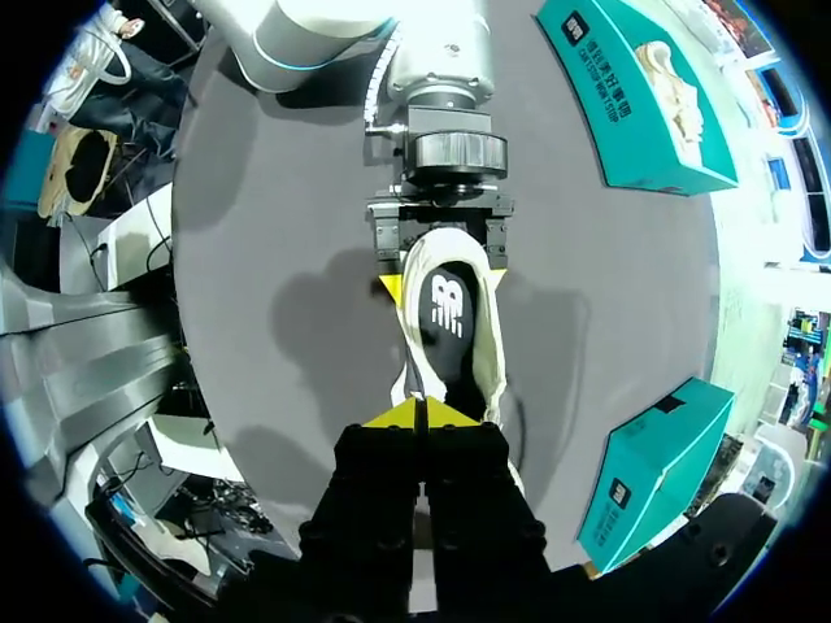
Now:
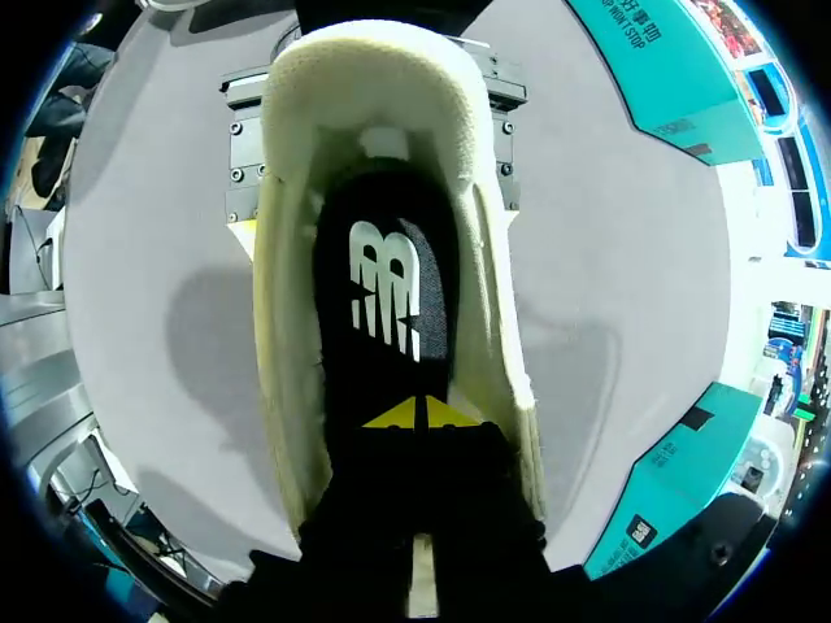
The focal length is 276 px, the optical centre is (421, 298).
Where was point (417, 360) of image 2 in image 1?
[460, 336]
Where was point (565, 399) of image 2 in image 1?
[545, 371]
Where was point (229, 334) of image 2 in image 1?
[353, 327]
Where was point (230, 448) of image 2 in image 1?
[338, 398]
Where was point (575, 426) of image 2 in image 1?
[555, 392]
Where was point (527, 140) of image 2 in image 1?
[523, 216]
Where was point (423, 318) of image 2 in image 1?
[463, 318]
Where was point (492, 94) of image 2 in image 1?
[496, 215]
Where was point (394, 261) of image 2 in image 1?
[451, 293]
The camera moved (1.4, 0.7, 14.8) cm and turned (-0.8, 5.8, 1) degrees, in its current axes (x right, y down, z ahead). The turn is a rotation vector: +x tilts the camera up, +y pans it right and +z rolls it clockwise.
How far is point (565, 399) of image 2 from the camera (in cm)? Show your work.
In image 1: (545, 371)
Lens distortion: too large to triangulate
Depth by eye ≈ 18.6 cm
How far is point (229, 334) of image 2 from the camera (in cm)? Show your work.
In image 1: (353, 327)
Lens distortion: too large to triangulate
Depth by eye ≈ 13.7 cm
